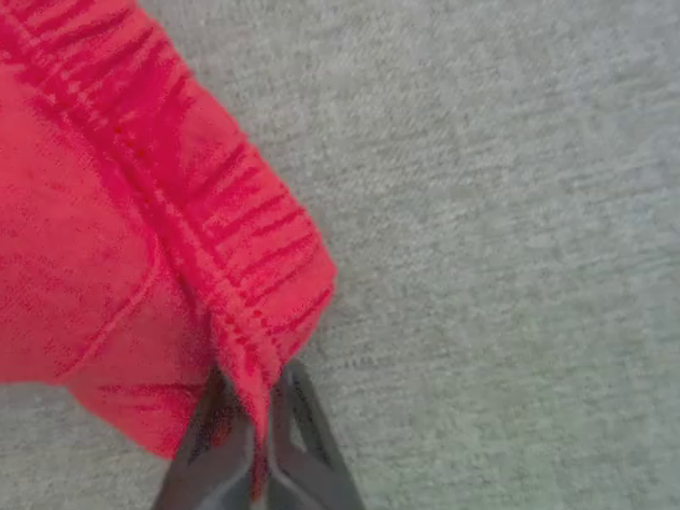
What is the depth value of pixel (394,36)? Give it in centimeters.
It's roughly 10.7 cm from the lens.
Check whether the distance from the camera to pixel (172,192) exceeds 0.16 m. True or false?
False.
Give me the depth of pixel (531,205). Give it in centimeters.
About 9.9 cm.
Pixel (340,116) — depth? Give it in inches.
Approximately 4.1 in.
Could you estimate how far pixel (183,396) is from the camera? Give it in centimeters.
Maybe 9.8 cm.
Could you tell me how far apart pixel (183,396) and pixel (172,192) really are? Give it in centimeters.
They're about 3.4 cm apart.
